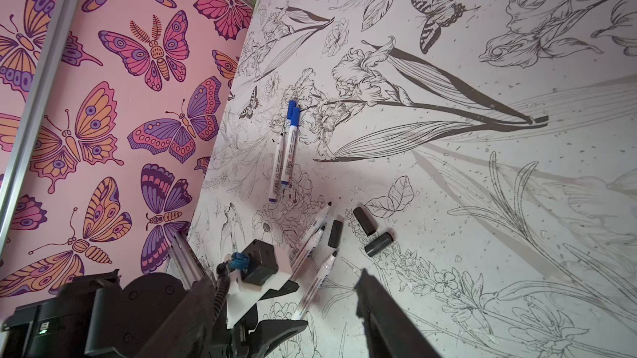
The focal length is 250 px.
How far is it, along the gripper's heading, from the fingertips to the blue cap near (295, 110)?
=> about 38.6 centimeters
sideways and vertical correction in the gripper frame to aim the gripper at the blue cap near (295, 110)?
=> right by 2.5 centimeters, down by 5.8 centimeters
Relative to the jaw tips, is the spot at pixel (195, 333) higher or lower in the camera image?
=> lower
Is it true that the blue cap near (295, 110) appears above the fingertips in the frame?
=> yes
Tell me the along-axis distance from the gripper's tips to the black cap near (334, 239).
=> about 19.2 centimeters
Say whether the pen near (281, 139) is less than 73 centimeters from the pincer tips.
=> yes
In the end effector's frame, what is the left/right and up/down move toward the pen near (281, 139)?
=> left by 0.3 centimeters, down by 11.2 centimeters
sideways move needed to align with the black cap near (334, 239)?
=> right by 7.1 centimeters
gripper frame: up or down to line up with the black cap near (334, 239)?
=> down
